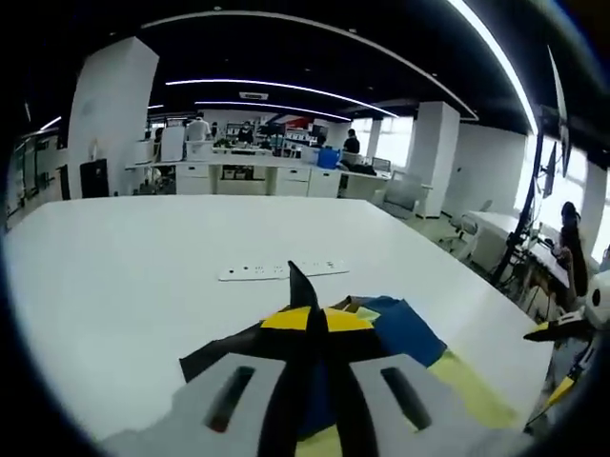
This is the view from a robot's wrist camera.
### Tell me how far into the scene pixel (252,164) sits, measured from the camera.
1) 2.12 m
2) 4.64 m
1

### Need to know the nearer one: pixel (357,307) or pixel (313,191).
1) pixel (357,307)
2) pixel (313,191)
1

### Next: pixel (359,122) or pixel (202,261), which is closer to the camera?
1) pixel (202,261)
2) pixel (359,122)
1

### How much is the distance from pixel (359,122) to pixel (341,132)?
1) 1.56 m
2) 3.19 m
3) 6.54 m
4) 0.76 m
4

### How do pixel (261,80) and pixel (341,132) compare, which is closer to the camera?
1) pixel (261,80)
2) pixel (341,132)
1

### Q: distance between pixel (261,80) and pixel (357,307)?
1) 4.98 m
2) 9.60 m
1

